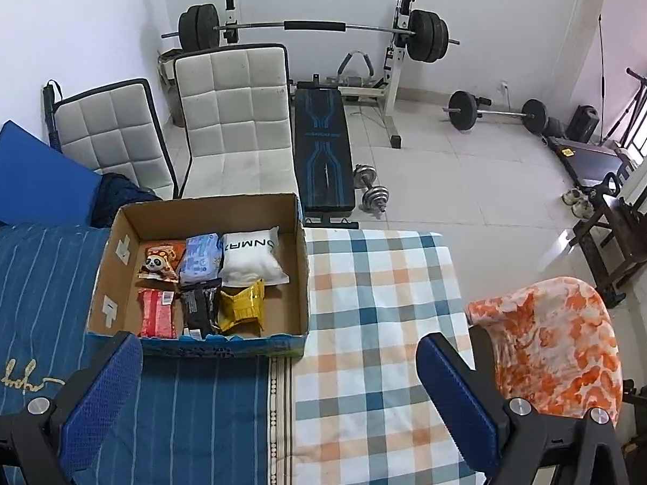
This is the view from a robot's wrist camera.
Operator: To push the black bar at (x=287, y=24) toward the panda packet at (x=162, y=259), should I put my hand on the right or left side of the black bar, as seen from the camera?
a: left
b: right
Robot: b
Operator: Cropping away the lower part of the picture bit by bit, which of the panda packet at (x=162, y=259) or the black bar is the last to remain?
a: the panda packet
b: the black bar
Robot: b
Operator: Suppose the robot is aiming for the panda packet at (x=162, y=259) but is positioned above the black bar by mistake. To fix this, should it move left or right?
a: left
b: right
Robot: a
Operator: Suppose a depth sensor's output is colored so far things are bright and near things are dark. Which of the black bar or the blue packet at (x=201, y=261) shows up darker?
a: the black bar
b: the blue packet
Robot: b
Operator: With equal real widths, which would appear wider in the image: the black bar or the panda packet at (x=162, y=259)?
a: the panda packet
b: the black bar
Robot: a
